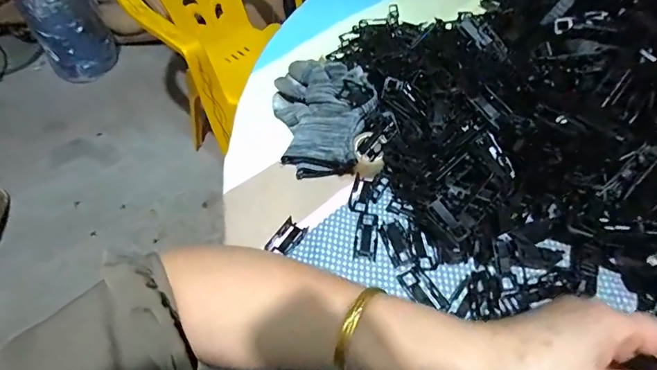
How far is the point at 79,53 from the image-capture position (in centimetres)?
198.0

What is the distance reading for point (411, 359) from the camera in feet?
0.711

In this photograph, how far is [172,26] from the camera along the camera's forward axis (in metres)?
1.027

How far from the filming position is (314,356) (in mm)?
230

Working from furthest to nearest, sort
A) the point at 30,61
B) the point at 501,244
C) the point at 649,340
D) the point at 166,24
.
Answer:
the point at 30,61
the point at 166,24
the point at 501,244
the point at 649,340

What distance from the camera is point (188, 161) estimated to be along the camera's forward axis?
159.5 cm

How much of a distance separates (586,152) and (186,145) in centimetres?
148.7

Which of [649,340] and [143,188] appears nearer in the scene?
[649,340]

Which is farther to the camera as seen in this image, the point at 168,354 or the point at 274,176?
the point at 274,176

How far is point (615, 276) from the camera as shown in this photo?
297 millimetres

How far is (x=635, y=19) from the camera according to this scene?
32.6 cm

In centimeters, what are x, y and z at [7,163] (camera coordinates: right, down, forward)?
(-131.1, -8.9, 157.4)

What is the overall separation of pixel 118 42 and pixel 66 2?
0.349 m

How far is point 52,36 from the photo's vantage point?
1.866m

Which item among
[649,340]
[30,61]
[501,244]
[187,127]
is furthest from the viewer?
[30,61]

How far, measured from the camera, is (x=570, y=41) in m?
0.340

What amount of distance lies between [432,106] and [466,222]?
113 mm

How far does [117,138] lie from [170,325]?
1652 millimetres

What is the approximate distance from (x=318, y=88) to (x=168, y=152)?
1349mm

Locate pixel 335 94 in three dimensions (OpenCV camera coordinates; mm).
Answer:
(8, -94, 399)

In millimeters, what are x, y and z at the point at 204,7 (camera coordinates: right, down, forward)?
(-425, -605, 1318)

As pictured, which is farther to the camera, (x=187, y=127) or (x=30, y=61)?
(x=30, y=61)

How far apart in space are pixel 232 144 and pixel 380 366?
0.908 ft
